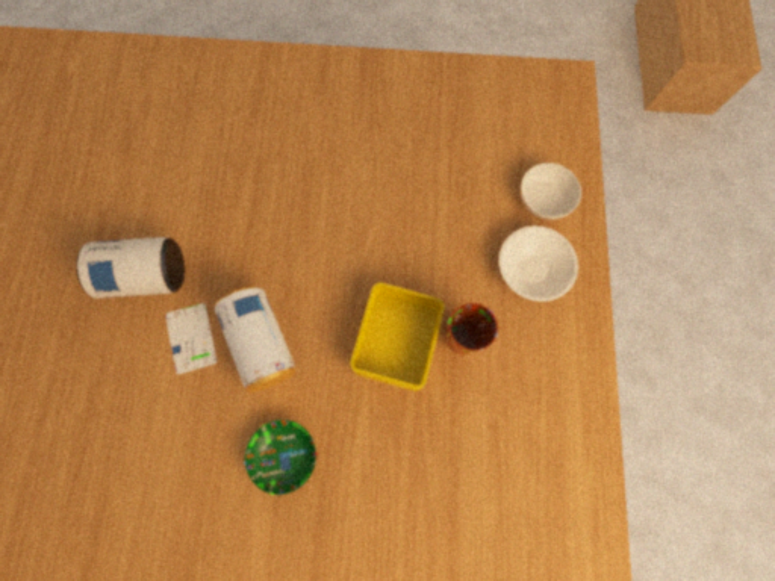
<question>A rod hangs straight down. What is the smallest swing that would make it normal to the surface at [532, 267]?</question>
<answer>About 0 degrees.</answer>
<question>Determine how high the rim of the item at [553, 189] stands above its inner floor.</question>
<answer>About 0.027 metres.</answer>
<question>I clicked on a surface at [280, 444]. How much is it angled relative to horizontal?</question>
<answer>About 2 degrees.</answer>
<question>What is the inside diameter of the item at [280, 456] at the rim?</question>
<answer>About 0.086 metres.</answer>
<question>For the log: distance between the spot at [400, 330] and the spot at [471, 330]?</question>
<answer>About 0.097 metres.</answer>
